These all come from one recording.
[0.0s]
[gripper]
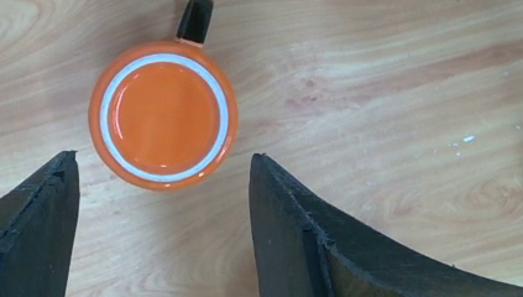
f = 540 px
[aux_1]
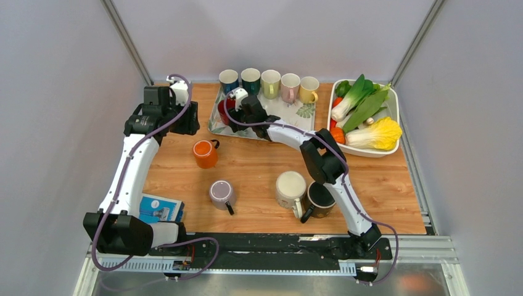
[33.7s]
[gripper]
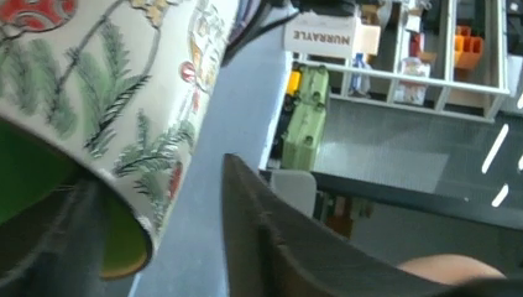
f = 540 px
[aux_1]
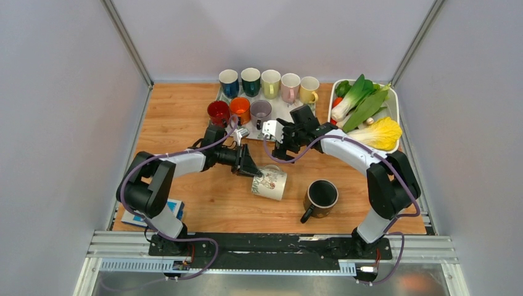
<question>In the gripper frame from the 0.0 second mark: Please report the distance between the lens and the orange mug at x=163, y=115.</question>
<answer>about 28.8 centimeters</answer>
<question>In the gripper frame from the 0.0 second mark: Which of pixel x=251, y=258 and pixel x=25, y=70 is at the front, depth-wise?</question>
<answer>pixel x=25, y=70</answer>
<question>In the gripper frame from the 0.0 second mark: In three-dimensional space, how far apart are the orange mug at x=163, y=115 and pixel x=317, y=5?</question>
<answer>about 15.6 centimeters</answer>
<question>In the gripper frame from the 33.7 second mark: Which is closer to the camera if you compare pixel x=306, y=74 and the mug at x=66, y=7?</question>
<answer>the mug at x=66, y=7</answer>
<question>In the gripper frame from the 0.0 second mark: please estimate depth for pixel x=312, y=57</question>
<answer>about 38.7 centimeters</answer>
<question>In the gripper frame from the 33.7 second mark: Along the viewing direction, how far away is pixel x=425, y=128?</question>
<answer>about 461.8 centimeters</answer>
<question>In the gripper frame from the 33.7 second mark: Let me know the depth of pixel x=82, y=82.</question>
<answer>about 11.8 centimeters</answer>
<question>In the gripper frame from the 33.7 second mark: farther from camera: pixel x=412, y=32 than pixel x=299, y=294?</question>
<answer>yep</answer>
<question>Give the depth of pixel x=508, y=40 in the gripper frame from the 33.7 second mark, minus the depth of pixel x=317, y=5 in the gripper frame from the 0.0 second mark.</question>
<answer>425.3 centimeters</answer>
